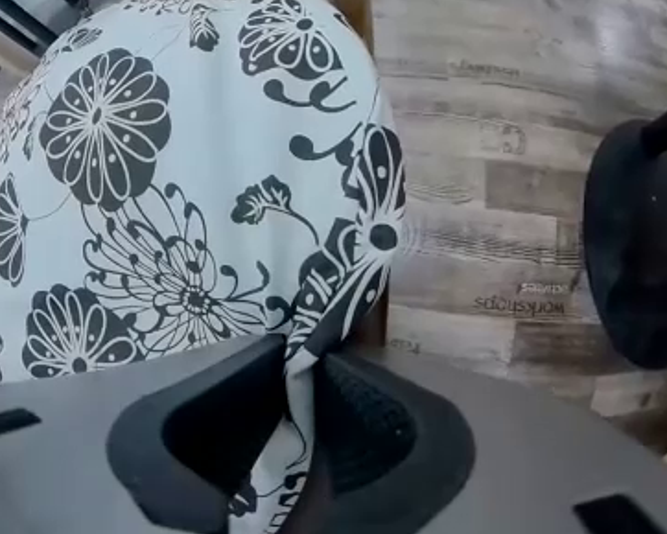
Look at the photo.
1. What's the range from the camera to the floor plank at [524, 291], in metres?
0.498 m
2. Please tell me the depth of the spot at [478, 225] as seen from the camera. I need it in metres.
0.511 m
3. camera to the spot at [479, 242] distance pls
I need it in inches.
20.1 in
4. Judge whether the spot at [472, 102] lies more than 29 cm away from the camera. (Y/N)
Y
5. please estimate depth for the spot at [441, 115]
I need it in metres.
0.521 m
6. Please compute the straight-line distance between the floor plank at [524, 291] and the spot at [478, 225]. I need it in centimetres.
15.2 cm
